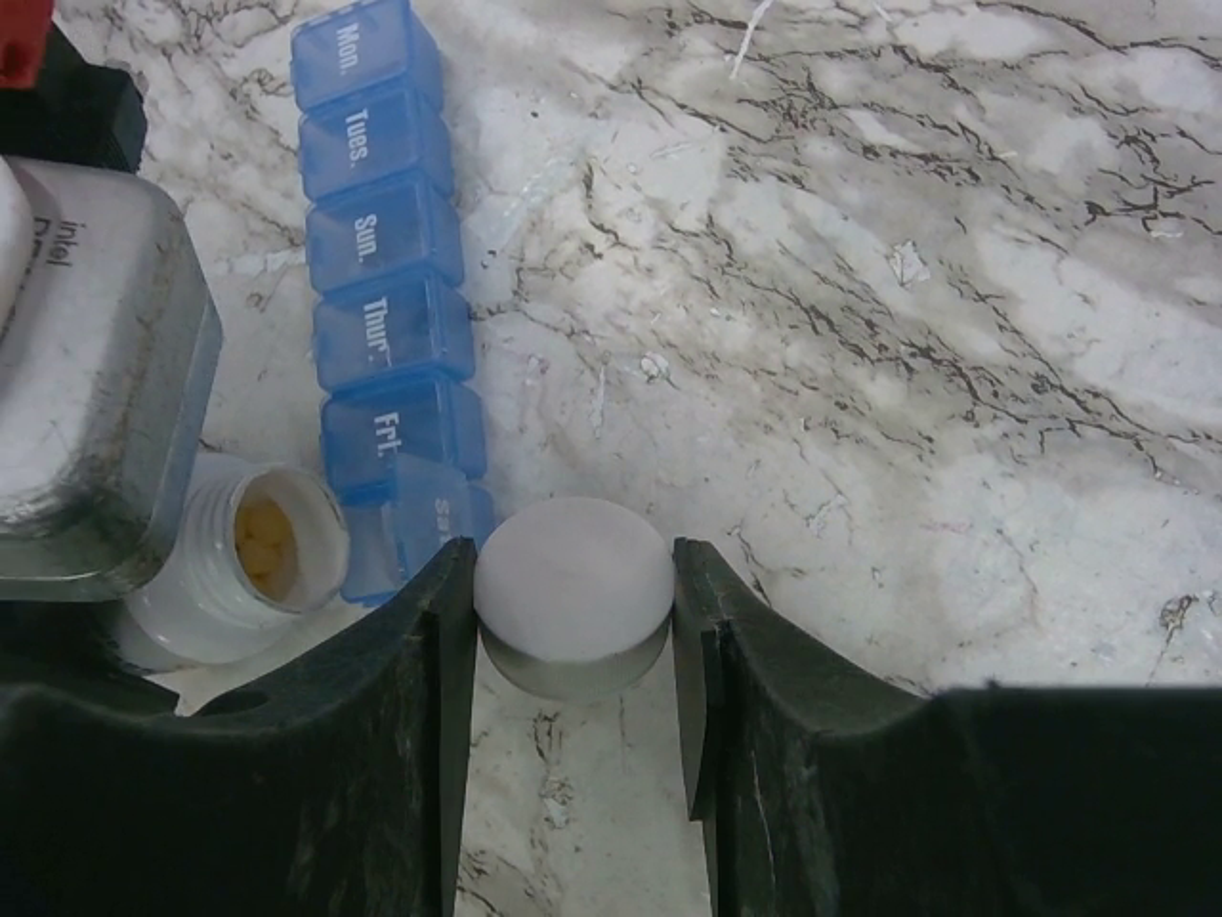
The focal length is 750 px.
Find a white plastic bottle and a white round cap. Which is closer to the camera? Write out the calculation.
White plastic bottle: pixel (205, 612), depth ≈ 16.2 cm
White round cap: pixel (575, 577), depth ≈ 13.9 cm
Compare the depths: 13.9 < 16.2
Closer: white round cap
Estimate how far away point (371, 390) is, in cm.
19.9
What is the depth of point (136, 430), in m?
0.071
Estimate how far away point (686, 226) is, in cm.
20.4
